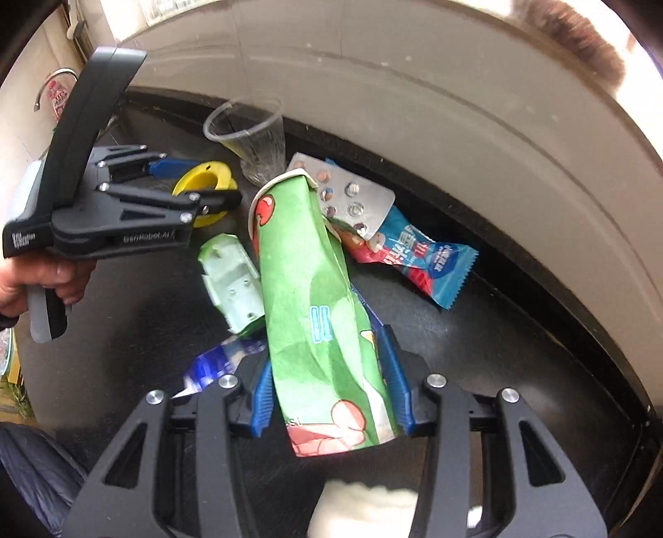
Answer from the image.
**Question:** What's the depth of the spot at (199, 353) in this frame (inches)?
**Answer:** approx. 6.2 inches

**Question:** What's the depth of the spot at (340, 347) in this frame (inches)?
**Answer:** approx. 3.6 inches

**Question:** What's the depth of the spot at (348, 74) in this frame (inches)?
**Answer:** approx. 6.1 inches

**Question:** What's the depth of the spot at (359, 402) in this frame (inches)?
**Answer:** approx. 3.2 inches

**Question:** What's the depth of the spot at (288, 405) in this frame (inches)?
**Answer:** approx. 3.3 inches

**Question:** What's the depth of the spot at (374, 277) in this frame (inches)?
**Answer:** approx. 7.0 inches

